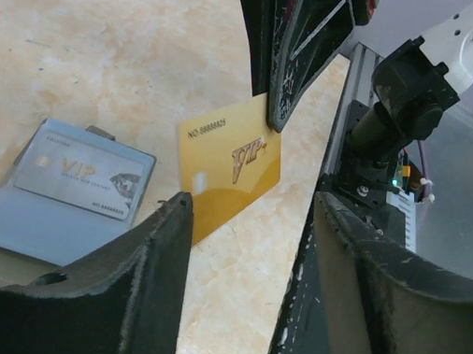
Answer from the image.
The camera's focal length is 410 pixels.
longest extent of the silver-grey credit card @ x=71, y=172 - 9 cm
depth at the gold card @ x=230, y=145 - 18 cm
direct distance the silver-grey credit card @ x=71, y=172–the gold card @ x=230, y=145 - 20 cm
